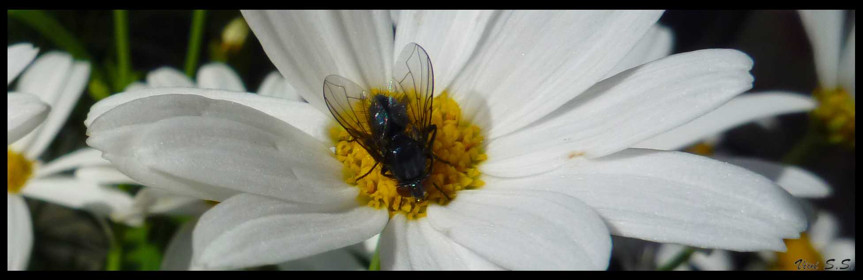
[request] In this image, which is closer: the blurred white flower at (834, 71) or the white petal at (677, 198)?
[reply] The nearer one is the white petal.
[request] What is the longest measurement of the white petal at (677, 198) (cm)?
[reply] 1.8 cm.
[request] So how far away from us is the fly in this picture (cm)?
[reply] The fly sits about 5.5 cm away.
